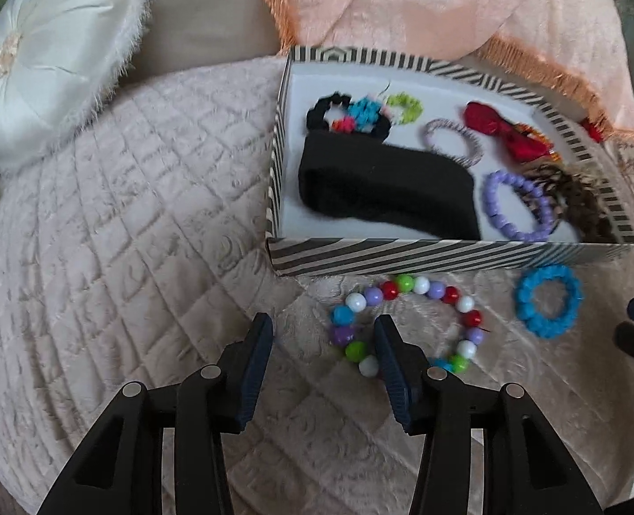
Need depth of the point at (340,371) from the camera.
11.5 centimeters.
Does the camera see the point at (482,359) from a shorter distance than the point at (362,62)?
Yes.
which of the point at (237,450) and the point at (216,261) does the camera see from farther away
The point at (216,261).
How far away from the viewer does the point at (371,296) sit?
12.7 centimeters.
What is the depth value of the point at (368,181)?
12.9 centimeters.
